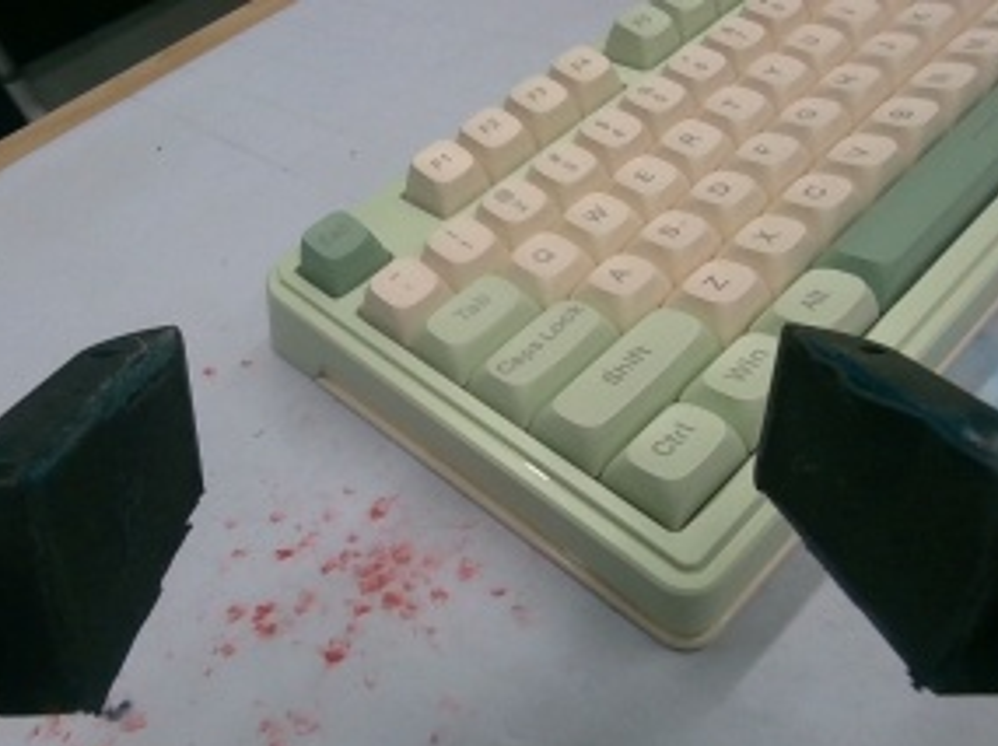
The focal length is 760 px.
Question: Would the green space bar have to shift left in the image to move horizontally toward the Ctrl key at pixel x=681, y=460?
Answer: yes

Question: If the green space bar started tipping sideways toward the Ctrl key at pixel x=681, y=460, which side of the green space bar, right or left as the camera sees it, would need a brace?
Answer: left

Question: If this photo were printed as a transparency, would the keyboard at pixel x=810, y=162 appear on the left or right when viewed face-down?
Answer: left

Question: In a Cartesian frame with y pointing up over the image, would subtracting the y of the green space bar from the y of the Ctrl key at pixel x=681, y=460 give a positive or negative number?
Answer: negative

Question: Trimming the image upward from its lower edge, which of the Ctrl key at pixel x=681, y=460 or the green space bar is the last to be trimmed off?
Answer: the green space bar

